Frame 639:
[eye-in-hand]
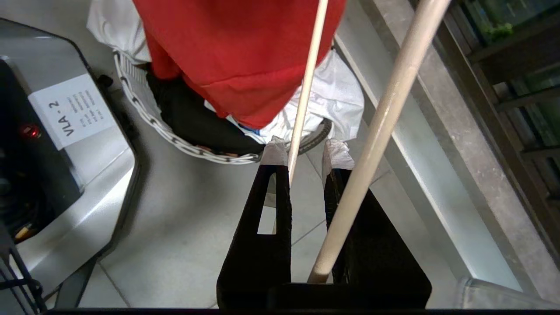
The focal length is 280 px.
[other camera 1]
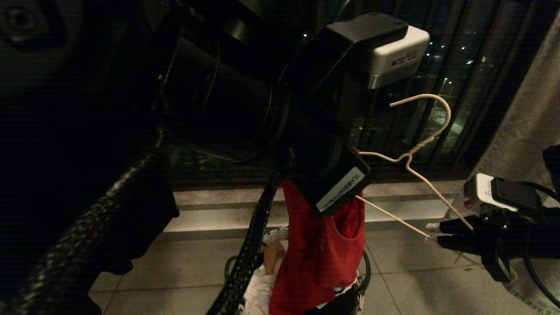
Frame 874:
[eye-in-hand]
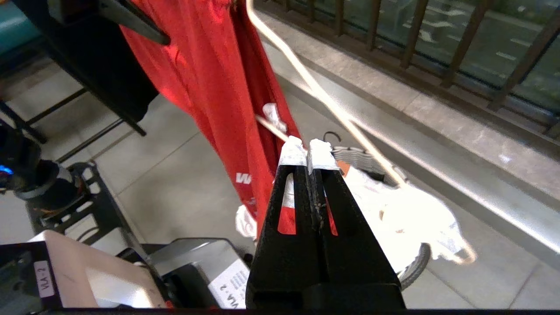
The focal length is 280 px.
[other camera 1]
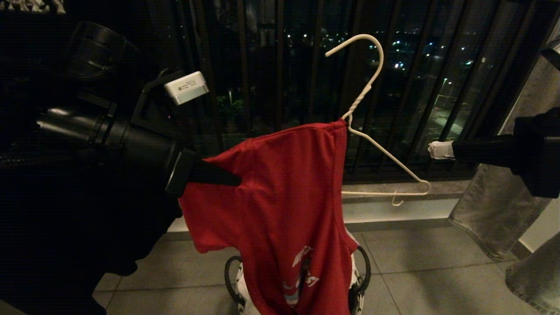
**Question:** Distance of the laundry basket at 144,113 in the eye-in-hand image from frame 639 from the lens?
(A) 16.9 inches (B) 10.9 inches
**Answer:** A

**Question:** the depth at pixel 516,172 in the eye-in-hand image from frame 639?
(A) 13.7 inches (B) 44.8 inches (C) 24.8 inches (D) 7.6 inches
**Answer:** C

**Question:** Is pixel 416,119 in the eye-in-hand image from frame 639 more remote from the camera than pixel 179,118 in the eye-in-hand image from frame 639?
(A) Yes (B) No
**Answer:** A

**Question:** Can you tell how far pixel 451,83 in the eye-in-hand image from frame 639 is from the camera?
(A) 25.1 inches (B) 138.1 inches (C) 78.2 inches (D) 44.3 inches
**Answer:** A

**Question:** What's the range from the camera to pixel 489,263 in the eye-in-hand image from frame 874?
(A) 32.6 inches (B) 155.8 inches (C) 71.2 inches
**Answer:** A

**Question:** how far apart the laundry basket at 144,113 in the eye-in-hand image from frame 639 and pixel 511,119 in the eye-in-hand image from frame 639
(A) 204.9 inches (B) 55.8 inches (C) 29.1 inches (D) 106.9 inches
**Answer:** C

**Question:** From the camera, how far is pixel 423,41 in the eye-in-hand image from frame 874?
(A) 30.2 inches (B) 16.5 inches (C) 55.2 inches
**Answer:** A

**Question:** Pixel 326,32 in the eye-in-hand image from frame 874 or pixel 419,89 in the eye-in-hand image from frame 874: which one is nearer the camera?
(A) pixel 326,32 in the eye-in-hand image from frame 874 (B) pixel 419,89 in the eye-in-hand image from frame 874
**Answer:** B

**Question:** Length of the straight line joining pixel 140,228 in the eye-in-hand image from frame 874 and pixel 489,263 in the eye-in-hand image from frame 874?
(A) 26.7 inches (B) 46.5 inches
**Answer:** B

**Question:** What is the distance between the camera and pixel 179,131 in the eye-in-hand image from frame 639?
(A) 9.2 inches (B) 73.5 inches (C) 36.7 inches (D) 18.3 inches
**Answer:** D

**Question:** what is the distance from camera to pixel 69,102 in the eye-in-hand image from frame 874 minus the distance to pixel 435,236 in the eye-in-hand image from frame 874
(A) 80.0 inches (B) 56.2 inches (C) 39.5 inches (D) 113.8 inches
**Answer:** C

